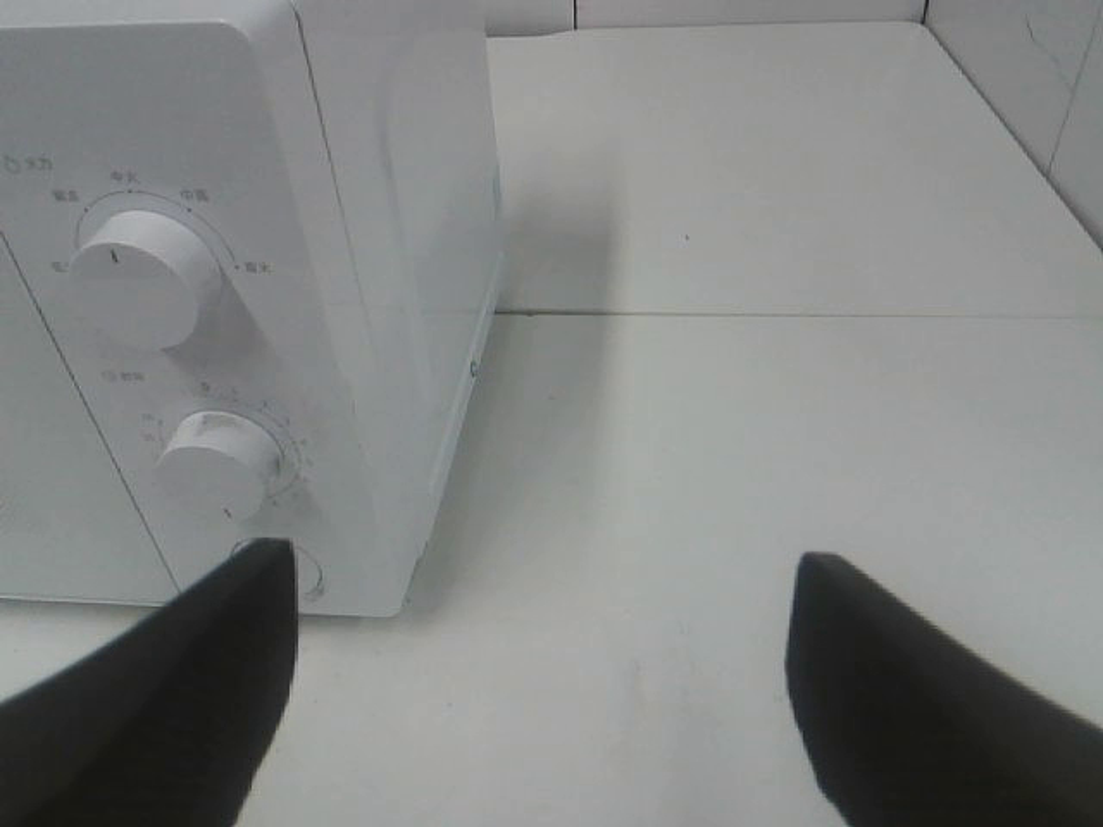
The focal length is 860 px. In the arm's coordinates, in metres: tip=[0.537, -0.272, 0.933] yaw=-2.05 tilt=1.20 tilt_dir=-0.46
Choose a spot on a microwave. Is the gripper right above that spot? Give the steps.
Microwave: pixel (250, 190)
Spot straight below the gripper: below the picture
Offset right in the picture: about -0.086 m
Offset up in the picture: about 0.157 m
Picture right, in the arm's axes = (cos(yaw), sin(yaw)) = (cos(-2.05), sin(-2.05)) = (-0.461, -0.887)
Picture up, in the arm's axes = (-sin(yaw), cos(yaw)) = (0.887, -0.461)
Move = offset right * picture right + offset up * picture up = -0.086 * (-0.461, -0.887) + 0.157 * (0.887, -0.461) = (0.179, 0.004) m
New position = tip + move = (0.537, -0.272) + (0.179, 0.004) = (0.716, -0.268) m
Distance to move = sqrt(0.179^2 + 0.004^2) = 0.179 m
Lined up (within 0.02 m)? 0.179 >= 0.02, so no
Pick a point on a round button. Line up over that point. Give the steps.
Round button: pixel (147, 276)
Spot straight below the gripper: below the picture
Offset right in the picture: about -0.115 m
Offset up in the picture: about 0.140 m
Picture right, in the arm's axes = (cos(yaw), sin(yaw)) = (cos(-2.05), sin(-2.05)) = (-0.461, -0.887)
Picture up, in the arm's axes = (-sin(yaw), cos(yaw)) = (0.887, -0.461)
Move = offset right * picture right + offset up * picture up = -0.115 * (-0.461, -0.887) + 0.140 * (0.887, -0.461) = (0.177, 0.037) m
New position = tip + move = (0.537, -0.272) + (0.177, 0.037) = (0.714, -0.235) m
Distance to move = sqrt(0.177^2 + 0.037^2) = 0.181 m
Lined up before the move (within 0.02 m)? 0.181 >= 0.02, so no
